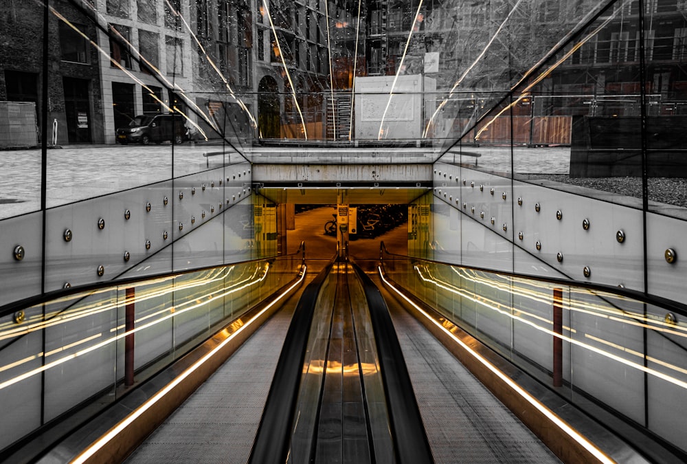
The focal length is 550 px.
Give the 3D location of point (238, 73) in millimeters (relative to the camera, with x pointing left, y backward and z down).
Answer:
(5290, -27594, -7978)

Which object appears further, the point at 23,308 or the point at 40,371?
the point at 40,371

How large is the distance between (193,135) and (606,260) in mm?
5261

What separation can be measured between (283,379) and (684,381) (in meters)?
1.85

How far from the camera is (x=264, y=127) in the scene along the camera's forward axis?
50.1ft

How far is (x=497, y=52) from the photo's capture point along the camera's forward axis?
1795 cm

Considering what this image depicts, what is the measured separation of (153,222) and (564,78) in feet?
13.7

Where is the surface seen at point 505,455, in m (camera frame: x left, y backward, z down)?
(-0.92, -3.09, 1.26)

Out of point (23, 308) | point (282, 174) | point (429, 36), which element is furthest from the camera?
point (429, 36)

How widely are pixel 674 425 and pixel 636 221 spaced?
4.51 feet

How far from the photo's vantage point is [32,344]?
8.46 ft

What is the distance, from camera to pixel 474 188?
28.5 feet

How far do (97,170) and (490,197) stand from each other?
503cm

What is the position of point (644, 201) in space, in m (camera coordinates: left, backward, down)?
(-1.93, -3.52, -0.19)

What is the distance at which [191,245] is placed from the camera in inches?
275

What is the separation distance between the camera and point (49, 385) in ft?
9.47

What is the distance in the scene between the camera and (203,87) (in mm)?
22891

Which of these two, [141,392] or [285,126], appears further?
[285,126]

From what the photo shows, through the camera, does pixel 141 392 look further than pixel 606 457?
Yes

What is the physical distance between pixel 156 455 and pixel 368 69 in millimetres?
26005

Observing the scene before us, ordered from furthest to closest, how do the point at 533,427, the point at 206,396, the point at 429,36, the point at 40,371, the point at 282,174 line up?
1. the point at 429,36
2. the point at 282,174
3. the point at 206,396
4. the point at 533,427
5. the point at 40,371

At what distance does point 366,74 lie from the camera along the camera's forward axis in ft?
89.2

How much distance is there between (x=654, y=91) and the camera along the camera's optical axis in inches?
138
